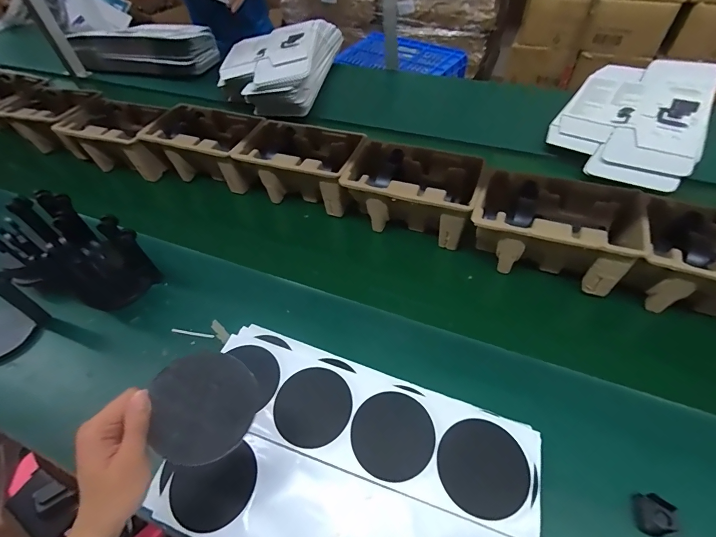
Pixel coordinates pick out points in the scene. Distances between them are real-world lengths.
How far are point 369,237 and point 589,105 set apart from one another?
0.648m

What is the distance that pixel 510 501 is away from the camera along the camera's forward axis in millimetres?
366

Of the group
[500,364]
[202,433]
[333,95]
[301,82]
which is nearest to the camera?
[202,433]

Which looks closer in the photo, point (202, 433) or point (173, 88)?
point (202, 433)

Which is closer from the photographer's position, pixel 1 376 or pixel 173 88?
pixel 1 376

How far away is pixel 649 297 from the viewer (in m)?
0.529

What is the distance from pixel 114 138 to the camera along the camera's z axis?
0.744 m

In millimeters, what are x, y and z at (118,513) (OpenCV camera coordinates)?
(-192, 197, 288)

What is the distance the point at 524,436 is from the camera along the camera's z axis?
40.5 cm

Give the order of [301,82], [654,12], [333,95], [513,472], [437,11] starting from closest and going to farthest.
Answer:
[513,472] → [301,82] → [333,95] → [654,12] → [437,11]

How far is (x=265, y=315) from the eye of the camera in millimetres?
560

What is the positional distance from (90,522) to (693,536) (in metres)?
0.582

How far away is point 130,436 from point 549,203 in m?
0.607

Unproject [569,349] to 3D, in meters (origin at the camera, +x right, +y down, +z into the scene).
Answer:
(0.325, 0.124, 0.552)

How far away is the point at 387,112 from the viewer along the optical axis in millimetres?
959

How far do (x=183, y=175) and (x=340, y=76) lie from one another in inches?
23.87

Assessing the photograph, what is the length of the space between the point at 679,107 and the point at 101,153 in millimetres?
1286

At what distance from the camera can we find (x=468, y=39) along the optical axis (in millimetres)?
1661

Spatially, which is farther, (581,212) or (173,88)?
(173,88)

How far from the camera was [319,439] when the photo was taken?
1.360 ft

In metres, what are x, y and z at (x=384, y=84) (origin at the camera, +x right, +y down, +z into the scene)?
(0.078, -0.543, 1.056)

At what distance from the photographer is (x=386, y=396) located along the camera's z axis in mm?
440

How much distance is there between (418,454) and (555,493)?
175mm
